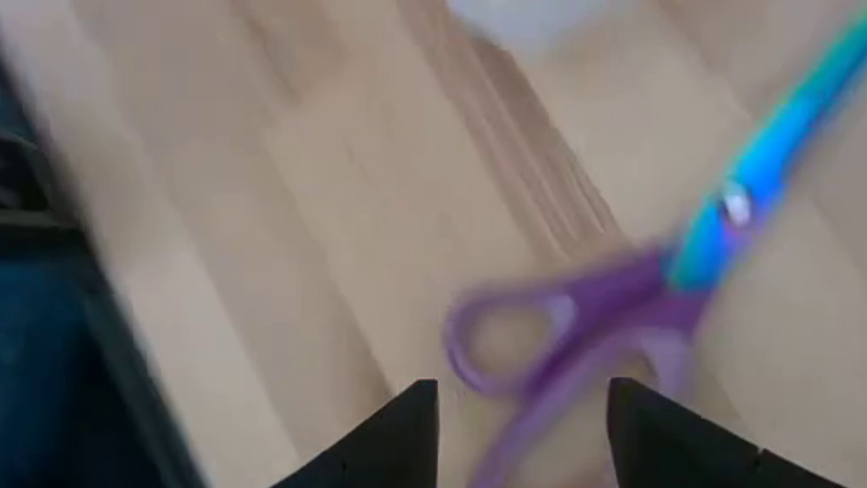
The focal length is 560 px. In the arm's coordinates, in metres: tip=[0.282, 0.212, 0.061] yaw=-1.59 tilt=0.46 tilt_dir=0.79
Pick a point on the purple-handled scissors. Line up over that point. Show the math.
Purple-handled scissors: pixel (606, 364)
Where the gripper would land: (576, 354)
Error right in the image ≈ 0.008 m
Error up in the image ≈ -0.003 m
Image right, in the arm's axes = (cos(yaw), sin(yaw)) = (cos(-1.59), sin(-1.59)) = (-0.019, -1.000)
Image up, in the arm's axes = (-sin(yaw), cos(yaw)) = (1.000, -0.019)
Move = error right × image right + error up × image up = 0.008 × (-0.019, -1.000) + (-0.003) × (1.000, -0.019) = (-0.003, -0.008) m
New position = tip + move = (0.282, 0.212) + (-0.003, -0.008) = (0.279, 0.204) m
Distance to move = √((-0.003)² + (-0.008)²) = 0.009 m
Lined up to begin with (within 0.02 m)? 0.009 < 0.02, so yes
